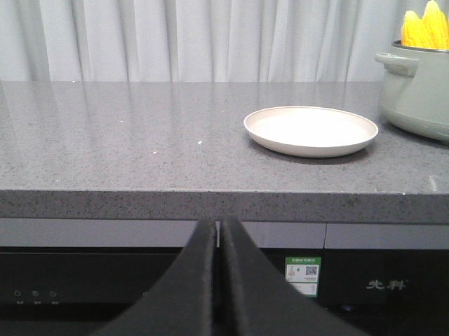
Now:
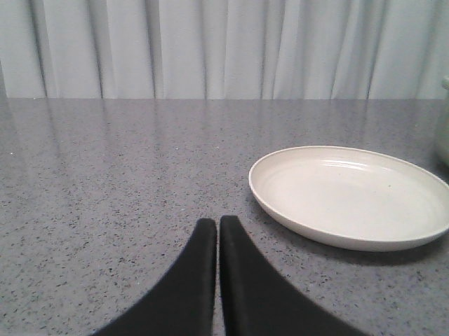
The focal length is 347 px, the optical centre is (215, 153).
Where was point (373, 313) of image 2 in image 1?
[311, 181]
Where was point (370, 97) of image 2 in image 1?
[348, 80]
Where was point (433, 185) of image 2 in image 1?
[366, 125]
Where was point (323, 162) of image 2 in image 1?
[297, 117]
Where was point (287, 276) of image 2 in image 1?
[265, 168]
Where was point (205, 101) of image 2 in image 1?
[212, 83]
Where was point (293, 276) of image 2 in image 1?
[268, 168]
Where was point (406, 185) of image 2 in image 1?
[350, 127]
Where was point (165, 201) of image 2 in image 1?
[187, 138]
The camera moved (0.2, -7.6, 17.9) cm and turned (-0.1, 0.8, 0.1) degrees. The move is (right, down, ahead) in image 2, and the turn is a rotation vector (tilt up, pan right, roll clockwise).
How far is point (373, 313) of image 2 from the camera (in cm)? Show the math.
In image 1: (311, 181)
Lens distortion: small
Without the rotation = (311, 181) rotated by (0.1, -0.8, -0.1) degrees = (306, 180)
Parallax in y = 180 - 313 = -133 px
Pixels from centre = 180 - 153 = 27 px
Depth = (focal length * move down - pixels from centre * move ahead) / parallax = (347 * (-7.6) - 27 * 17.9) / (-133) = (-2637.2 - 483.3) / (-133) = -3120.5 / (-133) = 23.5 cm
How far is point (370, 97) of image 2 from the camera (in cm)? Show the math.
In image 1: (348, 80)
Lens distortion: small
Without the rotation = (348, 80) rotated by (0.1, -0.8, -0.1) degrees = (342, 80)
Parallax in x = 342 - 370 = -28 px
Pixels from centre = 342 - 215 = 127 px
Depth = (focal length * move right - pixels from centre * move ahead) / parallax = (347 * 0.2 - 127 * 17.9) / (-28) = (69.4 - 2273.3) / (-28) = -2203.9 / (-28) = 78.7 cm
